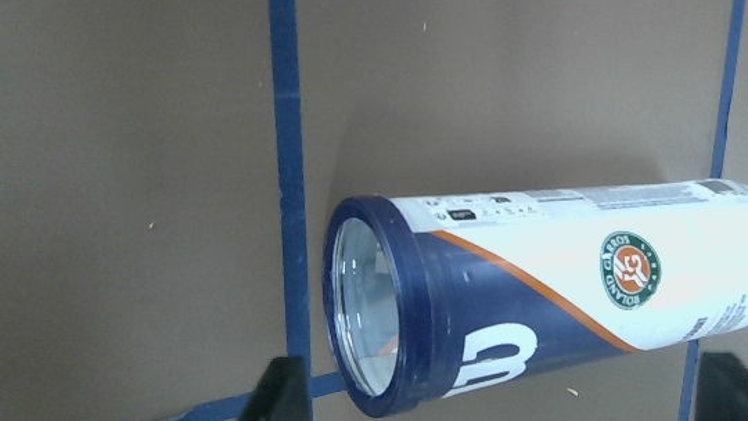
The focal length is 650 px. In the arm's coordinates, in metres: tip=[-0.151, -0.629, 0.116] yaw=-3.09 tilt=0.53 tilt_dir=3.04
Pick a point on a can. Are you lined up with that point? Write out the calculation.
Can: pixel (457, 294)
Where the gripper would land: (413, 294)
Gap right in the image: about 0.015 m
Gap up in the image: about -0.003 m
Image right, in the arm's axes = (cos(yaw), sin(yaw)) = (cos(-3.09), sin(-3.09)) = (-0.999, -0.052)
Image up, in the arm's axes = (-sin(yaw), cos(yaw)) = (0.052, -0.999)
Move = gap right * image right + gap up * image up = 0.015 * (-0.999, -0.052) + (-0.003) * (0.052, -0.999) = (-0.015, 0.002) m
Goal = tip + move = (-0.151, -0.629) + (-0.015, 0.002) = (-0.166, -0.627) m
Distance to move = sqrt((-0.015)^2 + 0.002^2) = 0.015 m
Lined up (within 0.02 m)? 0.015 < 0.02, so yes
